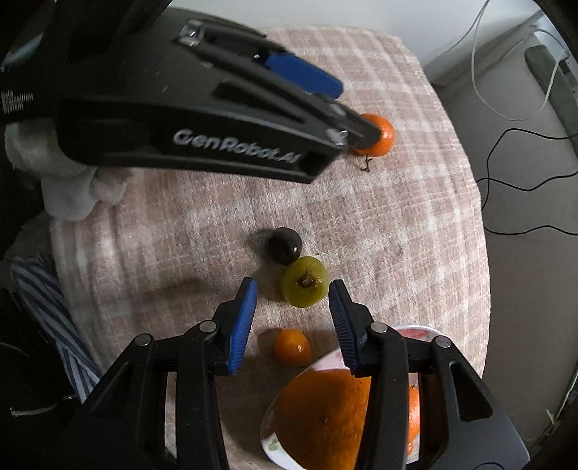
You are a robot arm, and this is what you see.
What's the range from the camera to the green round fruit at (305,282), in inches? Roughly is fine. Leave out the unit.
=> 5
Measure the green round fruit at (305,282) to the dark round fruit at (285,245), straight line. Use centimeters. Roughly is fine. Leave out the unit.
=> 3
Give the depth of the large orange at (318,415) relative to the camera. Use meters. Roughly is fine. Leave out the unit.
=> 0.07
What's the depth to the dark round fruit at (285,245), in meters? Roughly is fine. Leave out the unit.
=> 0.14
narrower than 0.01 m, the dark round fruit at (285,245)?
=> No.
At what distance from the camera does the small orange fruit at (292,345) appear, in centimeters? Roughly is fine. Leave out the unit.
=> 13
